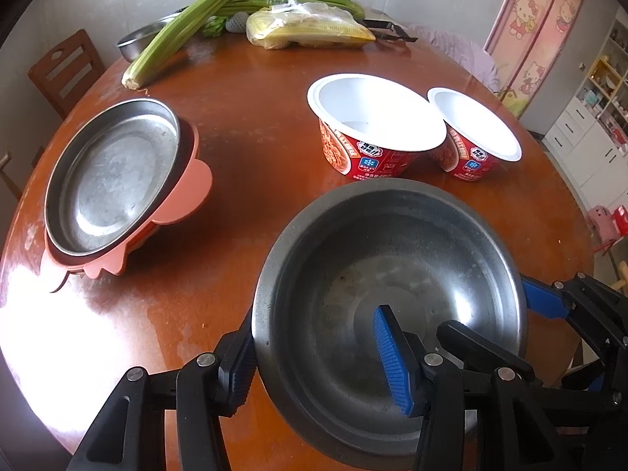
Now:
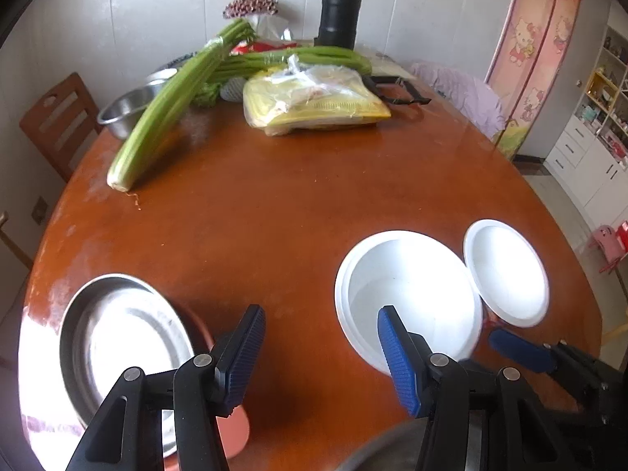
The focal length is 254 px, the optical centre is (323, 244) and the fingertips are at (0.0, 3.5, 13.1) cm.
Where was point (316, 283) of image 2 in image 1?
[297, 127]
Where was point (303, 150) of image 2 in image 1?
[296, 59]
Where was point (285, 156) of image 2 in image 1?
[281, 63]
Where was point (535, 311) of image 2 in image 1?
[509, 154]
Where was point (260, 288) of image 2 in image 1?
[247, 125]
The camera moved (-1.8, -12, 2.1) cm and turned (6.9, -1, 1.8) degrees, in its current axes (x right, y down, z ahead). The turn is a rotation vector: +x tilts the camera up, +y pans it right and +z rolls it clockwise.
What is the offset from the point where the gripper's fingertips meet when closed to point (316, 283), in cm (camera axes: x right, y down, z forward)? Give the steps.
Same point in image 1: (297, 127)
Lens distortion: too large to triangulate
Depth by eye ≈ 21.7 cm
Right of the camera = (x - centre x) * depth / focal length = (316 - 323) * 21.7 / 254 = -0.6 cm
Down from the camera = (y - centre y) * depth / focal length = (283 - 244) * 21.7 / 254 = 3.3 cm
Offset = (right, down, depth) - fingertips = (-0.6, 3.3, 21.7) - (0.0, 3.5, 13.1) = (-0.6, -0.2, 8.6) cm
Is that point where the fingertips would close? no
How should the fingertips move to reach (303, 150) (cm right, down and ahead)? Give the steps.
Same point in image 1: (296, 59)
Lens distortion: too large to triangulate
Depth by eye ≈ 32.4 cm
Right of the camera ≈ -2.7 cm
Down from the camera ≈ -12.6 cm
Offset = (right, down, depth) - fingertips = (-2.7, -12.6, 32.4) - (0.0, 3.5, 13.1) = (-2.7, -16.1, 19.3) cm
Is that point where the fingertips would close? no
